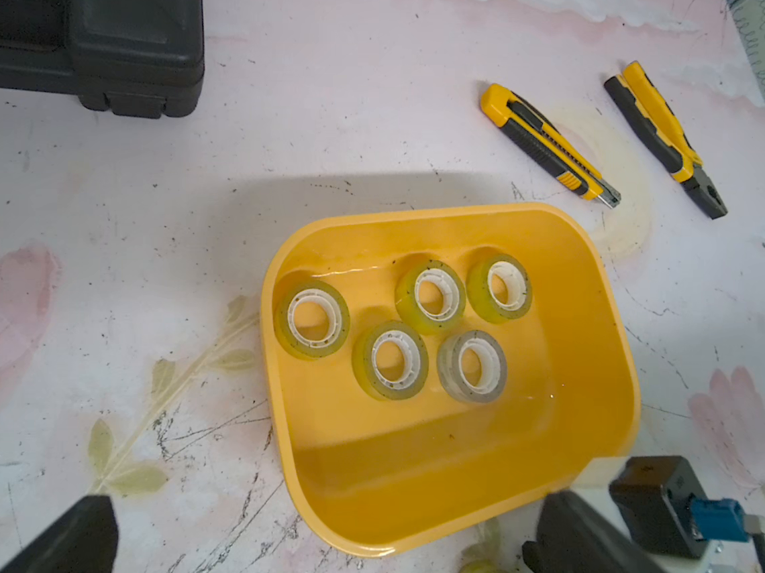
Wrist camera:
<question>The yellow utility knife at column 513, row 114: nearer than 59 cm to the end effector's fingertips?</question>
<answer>yes</answer>
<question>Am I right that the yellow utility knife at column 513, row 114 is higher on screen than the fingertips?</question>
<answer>yes</answer>
